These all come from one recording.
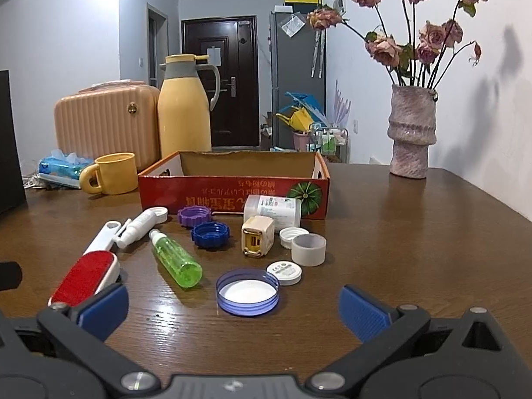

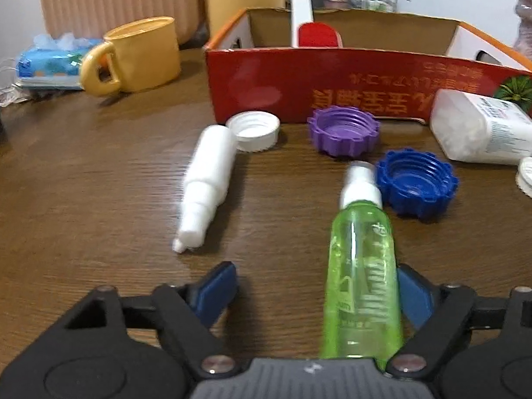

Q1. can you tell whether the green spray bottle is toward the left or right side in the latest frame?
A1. right

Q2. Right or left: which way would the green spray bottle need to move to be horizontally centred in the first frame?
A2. right

